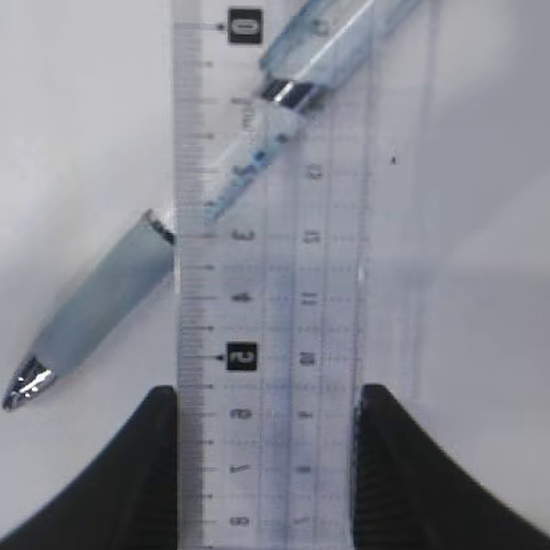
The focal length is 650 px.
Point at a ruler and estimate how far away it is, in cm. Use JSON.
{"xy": [269, 282], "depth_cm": 10.8}
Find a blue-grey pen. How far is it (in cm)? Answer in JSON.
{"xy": [308, 72], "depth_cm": 10.4}
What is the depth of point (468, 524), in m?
0.07
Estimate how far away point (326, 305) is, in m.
0.11
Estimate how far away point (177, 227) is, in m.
0.11
